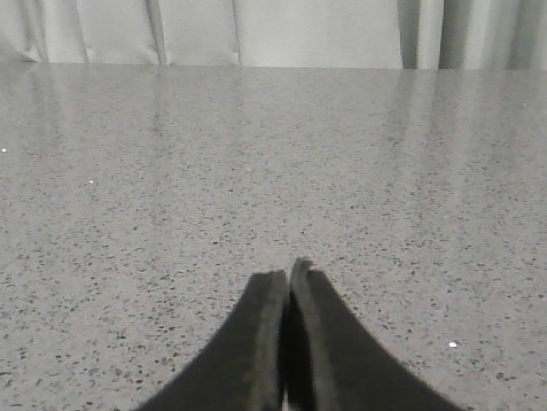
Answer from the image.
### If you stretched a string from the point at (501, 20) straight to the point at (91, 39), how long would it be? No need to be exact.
around 486 millimeters

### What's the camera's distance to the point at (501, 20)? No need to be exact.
around 655 millimeters

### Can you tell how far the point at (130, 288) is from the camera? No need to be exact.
around 267 millimeters

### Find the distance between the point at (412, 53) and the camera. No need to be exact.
around 671 millimeters

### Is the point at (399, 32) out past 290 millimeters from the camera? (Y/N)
Y

